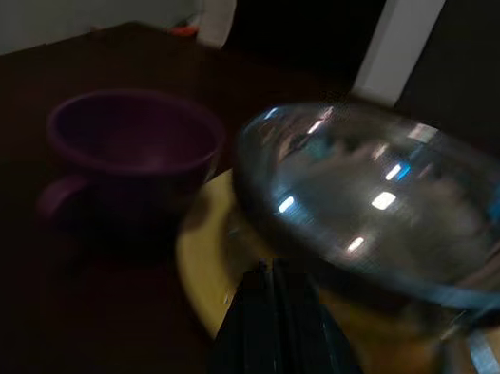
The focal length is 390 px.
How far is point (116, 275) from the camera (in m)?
0.222
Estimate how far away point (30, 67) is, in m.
0.433
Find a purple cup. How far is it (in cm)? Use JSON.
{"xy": [143, 149], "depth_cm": 26.8}
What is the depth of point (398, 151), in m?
0.255
